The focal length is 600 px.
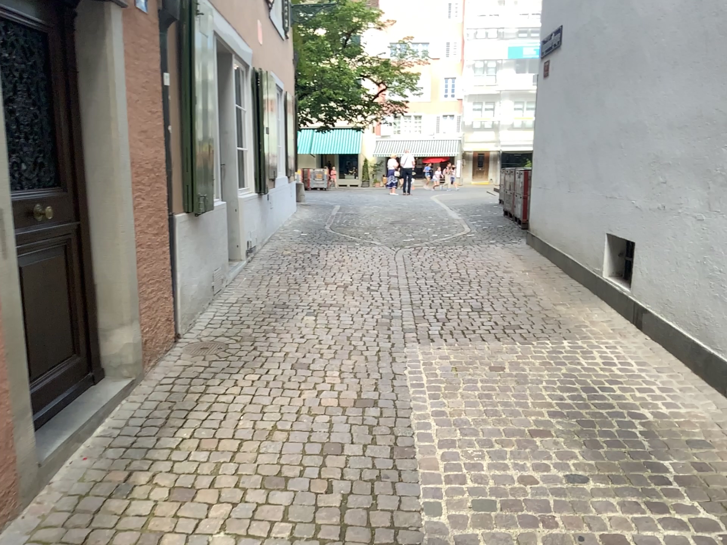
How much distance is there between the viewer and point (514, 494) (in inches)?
95.7

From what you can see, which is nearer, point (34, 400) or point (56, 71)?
point (34, 400)

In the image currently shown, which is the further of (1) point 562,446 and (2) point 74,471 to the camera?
(1) point 562,446

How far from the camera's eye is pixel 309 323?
465cm

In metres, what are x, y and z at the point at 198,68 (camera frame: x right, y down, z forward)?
(-1.18, -1.53, 4.49)

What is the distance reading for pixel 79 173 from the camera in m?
3.11

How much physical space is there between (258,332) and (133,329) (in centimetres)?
110

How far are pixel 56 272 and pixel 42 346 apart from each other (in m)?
0.37

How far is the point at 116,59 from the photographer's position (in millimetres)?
3215

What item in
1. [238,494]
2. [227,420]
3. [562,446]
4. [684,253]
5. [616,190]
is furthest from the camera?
[616,190]

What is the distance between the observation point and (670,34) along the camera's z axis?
157 inches

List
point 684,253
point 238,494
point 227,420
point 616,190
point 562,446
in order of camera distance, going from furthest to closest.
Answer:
point 616,190 > point 684,253 > point 227,420 > point 562,446 > point 238,494

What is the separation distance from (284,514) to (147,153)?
2.30 meters

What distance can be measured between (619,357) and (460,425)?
1448mm

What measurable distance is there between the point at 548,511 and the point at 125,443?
188 centimetres

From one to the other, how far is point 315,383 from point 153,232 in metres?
1.36

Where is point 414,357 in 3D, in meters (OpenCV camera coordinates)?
(0.37, 0.55, 3.94)

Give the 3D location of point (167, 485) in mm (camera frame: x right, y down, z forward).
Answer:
(-779, 872, 2473)

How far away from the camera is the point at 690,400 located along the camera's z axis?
322cm

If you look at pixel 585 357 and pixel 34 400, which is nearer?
pixel 34 400

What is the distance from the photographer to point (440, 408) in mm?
3197

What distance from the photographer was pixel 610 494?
2408 mm

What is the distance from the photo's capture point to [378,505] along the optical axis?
7.81 ft
